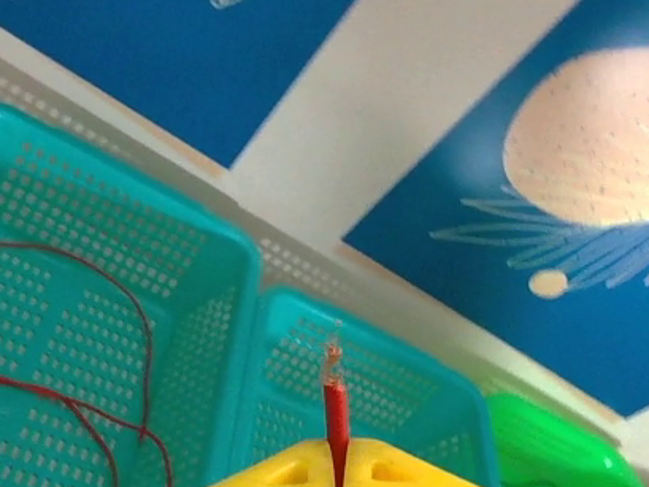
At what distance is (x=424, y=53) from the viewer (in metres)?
0.473

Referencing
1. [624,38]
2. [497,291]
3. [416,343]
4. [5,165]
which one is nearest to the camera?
[624,38]

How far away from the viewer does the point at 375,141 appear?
1.726 ft

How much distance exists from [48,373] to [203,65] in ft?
0.883

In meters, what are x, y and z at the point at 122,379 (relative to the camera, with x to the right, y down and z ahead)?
(-0.166, 0.112, 0.514)

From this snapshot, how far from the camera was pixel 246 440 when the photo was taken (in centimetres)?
42.6

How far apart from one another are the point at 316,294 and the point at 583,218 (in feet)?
0.877

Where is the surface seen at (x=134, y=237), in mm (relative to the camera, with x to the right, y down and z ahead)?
(-164, -6, 539)

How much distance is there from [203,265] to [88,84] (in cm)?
18.1

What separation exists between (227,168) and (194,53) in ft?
0.355

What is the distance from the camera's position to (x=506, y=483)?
2.339ft

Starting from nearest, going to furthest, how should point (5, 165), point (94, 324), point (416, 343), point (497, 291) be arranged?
point (5, 165), point (94, 324), point (497, 291), point (416, 343)

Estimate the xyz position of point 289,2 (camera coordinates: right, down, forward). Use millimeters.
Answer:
(-26, -178, 460)

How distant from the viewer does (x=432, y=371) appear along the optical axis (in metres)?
0.601

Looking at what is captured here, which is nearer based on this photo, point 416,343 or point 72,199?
point 72,199

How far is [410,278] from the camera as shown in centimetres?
62.0

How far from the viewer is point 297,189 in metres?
0.566

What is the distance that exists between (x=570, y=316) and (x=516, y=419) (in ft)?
0.437

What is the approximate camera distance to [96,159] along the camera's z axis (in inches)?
19.75

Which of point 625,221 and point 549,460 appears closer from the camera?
point 625,221

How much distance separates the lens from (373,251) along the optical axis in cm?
60.3

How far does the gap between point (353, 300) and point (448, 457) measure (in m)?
0.179

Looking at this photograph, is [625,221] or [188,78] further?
[625,221]
